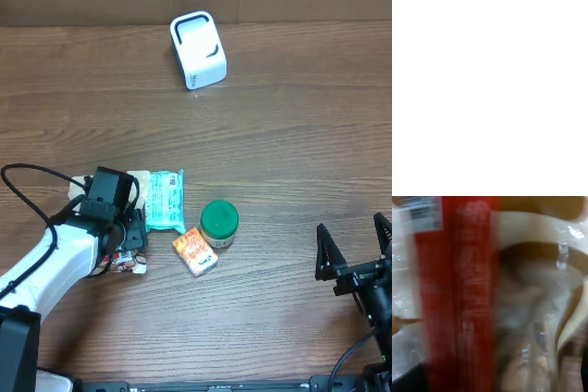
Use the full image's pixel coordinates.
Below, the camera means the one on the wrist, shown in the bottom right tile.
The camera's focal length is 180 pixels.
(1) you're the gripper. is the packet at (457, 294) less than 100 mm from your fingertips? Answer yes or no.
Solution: Yes
